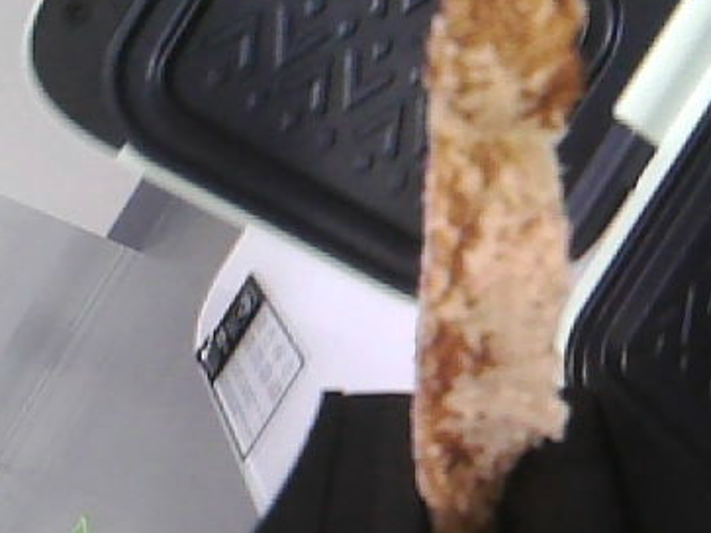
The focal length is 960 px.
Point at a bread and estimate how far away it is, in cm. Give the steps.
Pixel: (504, 77)
Edge pixels: (424, 260), (567, 267)
Apparent size = √((567 − 424)² + (267 − 260)²) = 143 px
Real size ≈ 1.5 cm
Distance = focal length × real size / apparent size = 960 × 1.5 / 143 = 10.1 cm
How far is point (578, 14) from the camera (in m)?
0.10
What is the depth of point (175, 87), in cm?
28.9
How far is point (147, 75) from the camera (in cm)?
28.8
